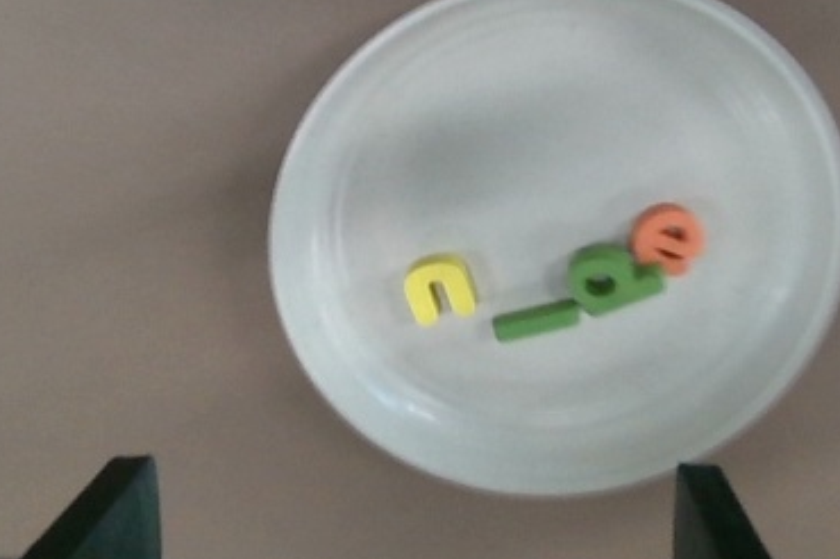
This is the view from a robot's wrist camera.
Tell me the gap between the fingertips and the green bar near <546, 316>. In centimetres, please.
16.5 cm.
